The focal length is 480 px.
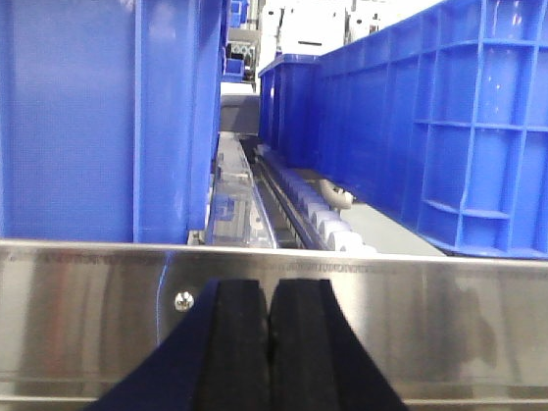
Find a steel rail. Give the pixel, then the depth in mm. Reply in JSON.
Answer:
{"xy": [448, 323], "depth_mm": 246}

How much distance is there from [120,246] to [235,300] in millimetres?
137

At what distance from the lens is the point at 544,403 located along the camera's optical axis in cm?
25.9

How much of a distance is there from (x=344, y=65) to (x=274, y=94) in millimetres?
274

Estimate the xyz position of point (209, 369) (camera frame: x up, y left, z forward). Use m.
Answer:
(-0.026, 0.010, 0.080)

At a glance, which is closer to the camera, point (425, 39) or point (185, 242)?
point (185, 242)

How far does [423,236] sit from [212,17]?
0.640 ft

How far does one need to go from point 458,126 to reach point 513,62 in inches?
1.85

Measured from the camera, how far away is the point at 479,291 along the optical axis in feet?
0.802

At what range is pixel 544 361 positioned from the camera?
25.2cm

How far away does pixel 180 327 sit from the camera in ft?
0.293

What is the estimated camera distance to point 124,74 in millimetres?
228

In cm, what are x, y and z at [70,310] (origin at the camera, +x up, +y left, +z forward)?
(-4.8, 9.3, 22.4)

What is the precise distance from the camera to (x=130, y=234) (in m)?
0.252

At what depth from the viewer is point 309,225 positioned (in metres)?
0.433

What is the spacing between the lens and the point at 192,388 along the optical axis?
72 mm

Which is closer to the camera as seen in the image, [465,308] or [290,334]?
[290,334]

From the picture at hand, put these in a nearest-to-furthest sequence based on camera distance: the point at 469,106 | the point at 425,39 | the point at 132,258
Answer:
the point at 132,258 → the point at 469,106 → the point at 425,39

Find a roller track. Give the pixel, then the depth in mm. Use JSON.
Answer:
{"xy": [321, 209], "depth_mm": 448}
